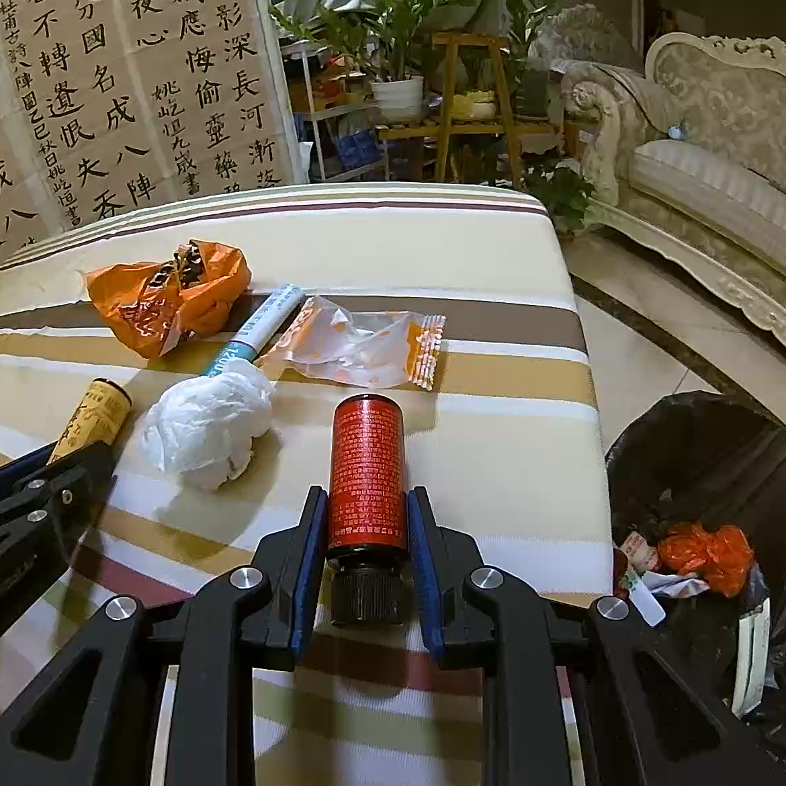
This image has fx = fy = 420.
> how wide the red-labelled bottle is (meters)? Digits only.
0.021
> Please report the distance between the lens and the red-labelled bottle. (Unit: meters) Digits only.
0.102
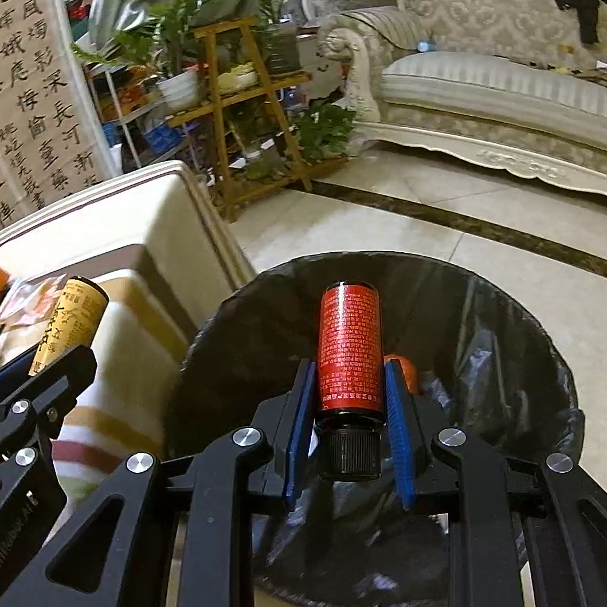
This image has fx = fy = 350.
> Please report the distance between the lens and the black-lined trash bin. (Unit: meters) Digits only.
0.167
